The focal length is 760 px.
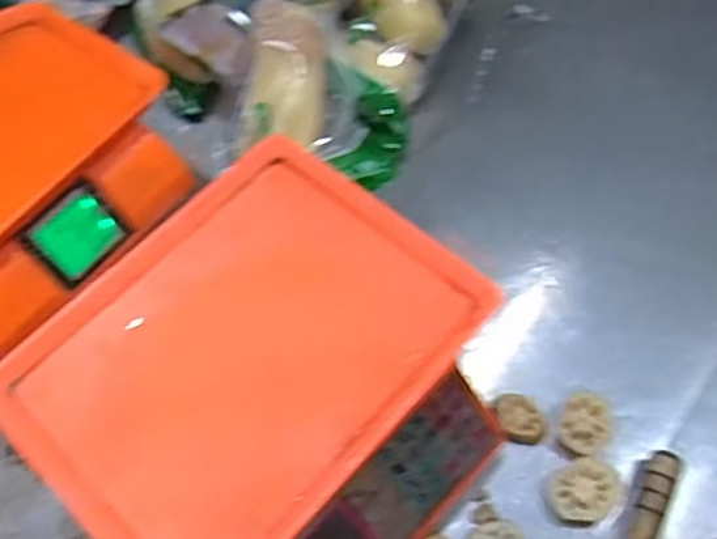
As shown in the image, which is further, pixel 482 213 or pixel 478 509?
pixel 482 213

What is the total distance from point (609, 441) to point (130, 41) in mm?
657

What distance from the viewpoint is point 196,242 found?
1.892 feet

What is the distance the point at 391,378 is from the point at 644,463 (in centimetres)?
21.3

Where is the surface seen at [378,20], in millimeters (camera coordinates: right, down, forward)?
(20, -250, 758)

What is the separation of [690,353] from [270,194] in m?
0.366

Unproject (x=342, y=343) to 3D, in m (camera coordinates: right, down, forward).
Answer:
(-0.012, 0.052, 0.535)

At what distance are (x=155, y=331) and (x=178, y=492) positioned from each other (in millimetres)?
121

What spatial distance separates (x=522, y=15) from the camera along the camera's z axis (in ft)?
2.739

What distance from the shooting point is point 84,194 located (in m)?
0.653

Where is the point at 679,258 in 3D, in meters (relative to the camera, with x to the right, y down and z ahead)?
(0.283, -0.010, 0.665)

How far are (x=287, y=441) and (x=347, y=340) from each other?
81mm

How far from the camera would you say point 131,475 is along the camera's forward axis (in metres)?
0.490

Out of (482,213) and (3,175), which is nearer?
(3,175)

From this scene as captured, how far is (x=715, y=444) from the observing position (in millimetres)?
583

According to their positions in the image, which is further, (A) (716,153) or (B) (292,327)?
(A) (716,153)

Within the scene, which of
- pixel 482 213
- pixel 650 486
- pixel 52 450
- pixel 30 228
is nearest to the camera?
pixel 52 450

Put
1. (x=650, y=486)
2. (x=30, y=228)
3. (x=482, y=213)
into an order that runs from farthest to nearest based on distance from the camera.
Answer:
(x=482, y=213), (x=30, y=228), (x=650, y=486)

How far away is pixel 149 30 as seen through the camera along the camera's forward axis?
30.77 inches

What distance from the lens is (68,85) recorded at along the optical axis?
0.673m

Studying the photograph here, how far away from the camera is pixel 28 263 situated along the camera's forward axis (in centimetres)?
62.5

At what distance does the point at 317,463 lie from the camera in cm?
49.9

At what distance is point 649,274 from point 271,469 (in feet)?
1.217
